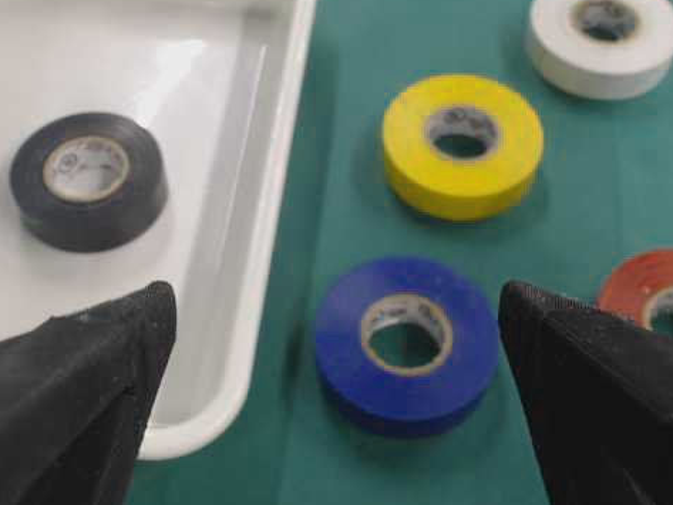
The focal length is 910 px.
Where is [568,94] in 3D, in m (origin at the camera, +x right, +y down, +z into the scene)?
(0.117, -0.080, 0.461)

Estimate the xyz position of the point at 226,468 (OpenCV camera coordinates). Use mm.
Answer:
(-42, 84, 348)

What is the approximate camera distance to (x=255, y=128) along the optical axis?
0.437m

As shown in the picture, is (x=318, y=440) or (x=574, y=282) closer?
(x=318, y=440)

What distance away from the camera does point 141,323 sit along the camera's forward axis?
146mm

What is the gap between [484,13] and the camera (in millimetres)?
493

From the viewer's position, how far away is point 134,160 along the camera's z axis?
40.3cm

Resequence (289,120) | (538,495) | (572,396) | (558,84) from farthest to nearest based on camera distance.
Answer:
(558,84) > (289,120) > (538,495) > (572,396)

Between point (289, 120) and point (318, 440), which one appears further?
point (289, 120)

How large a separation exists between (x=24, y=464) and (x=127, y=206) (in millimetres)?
291

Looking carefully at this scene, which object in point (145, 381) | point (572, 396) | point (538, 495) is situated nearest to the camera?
point (572, 396)

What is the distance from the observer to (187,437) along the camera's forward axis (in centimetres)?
31.0

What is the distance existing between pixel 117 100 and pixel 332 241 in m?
0.135

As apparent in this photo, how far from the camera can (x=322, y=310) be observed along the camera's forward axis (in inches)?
14.46

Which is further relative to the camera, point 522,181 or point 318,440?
point 522,181

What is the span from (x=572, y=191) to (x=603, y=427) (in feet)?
1.074

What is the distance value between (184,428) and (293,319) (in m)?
0.087

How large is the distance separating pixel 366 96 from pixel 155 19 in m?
0.123

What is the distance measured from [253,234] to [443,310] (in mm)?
83

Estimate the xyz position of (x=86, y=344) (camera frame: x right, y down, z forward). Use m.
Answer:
(-0.035, 0.013, 0.126)

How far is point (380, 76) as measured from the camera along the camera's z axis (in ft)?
1.528

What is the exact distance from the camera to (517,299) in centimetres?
15.0

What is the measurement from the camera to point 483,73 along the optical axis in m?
0.468
